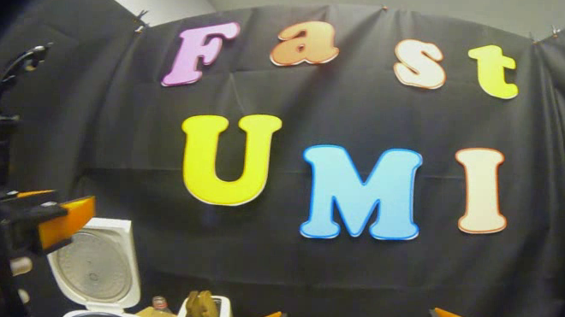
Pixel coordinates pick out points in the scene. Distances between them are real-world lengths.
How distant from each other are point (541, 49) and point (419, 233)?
1.14 meters

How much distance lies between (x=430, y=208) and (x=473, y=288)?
33.2 cm

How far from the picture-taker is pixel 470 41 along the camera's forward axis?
819 mm

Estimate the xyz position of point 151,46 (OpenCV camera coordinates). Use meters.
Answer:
(-0.637, -0.600, 1.069)

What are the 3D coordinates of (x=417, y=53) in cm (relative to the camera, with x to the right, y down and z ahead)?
(44.6, -45.3, 83.7)

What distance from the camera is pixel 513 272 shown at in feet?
1.80

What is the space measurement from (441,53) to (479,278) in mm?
905

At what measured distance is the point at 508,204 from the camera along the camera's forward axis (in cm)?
63.3

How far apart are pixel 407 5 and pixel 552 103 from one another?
0.79 meters

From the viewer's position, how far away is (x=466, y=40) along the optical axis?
0.82 meters

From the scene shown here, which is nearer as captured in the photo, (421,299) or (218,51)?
(421,299)

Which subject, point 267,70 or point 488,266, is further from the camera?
point 267,70

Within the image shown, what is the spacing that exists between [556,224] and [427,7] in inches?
45.65

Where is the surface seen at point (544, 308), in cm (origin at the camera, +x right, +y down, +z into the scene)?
(77.3, 50.0, 41.7)

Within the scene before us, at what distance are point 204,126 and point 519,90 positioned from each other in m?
1.14

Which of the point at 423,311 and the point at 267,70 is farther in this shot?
the point at 267,70

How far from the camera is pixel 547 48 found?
2.282ft

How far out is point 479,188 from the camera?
2.178 feet

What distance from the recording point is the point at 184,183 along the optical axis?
0.85 metres

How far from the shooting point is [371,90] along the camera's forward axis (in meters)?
0.82

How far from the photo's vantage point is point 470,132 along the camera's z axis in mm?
724
